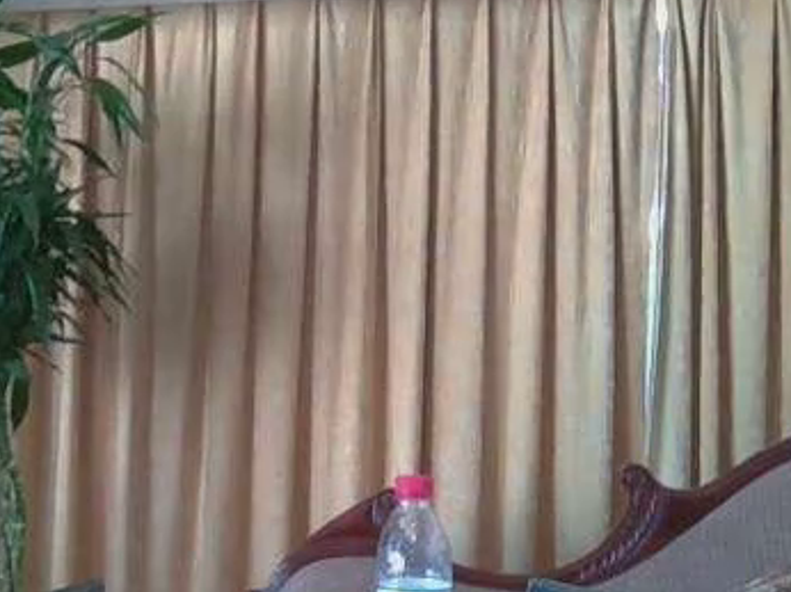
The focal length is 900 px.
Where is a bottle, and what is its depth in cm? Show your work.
Pixel: (414, 558)
Edge pixels: (378, 573), (451, 573)
Apparent span = 451 - 378 = 73 px
Actual span ≈ 6.0 cm
Depth = focal length · actual span / apparent span = 900 · 6.0 / 73 = 74.0 cm
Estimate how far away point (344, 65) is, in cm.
273.7
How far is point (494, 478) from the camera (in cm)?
261.8
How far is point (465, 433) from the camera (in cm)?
261.2
